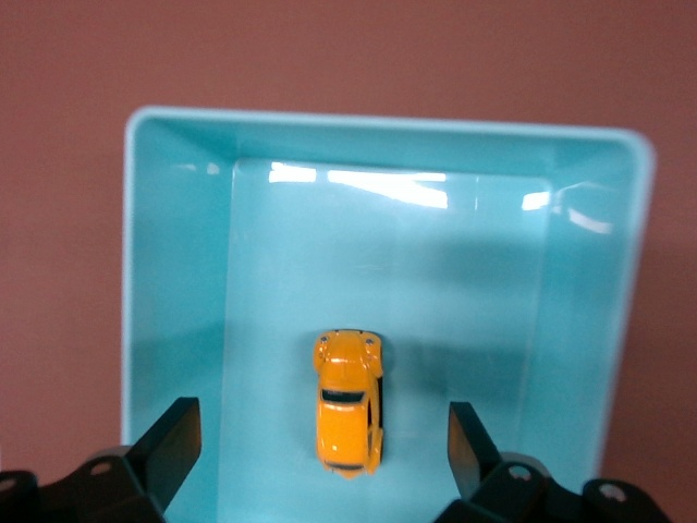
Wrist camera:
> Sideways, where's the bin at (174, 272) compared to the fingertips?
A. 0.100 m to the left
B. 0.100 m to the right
A
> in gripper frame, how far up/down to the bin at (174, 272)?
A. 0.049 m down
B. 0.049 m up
B
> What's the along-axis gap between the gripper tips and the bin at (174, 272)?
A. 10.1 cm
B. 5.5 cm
A
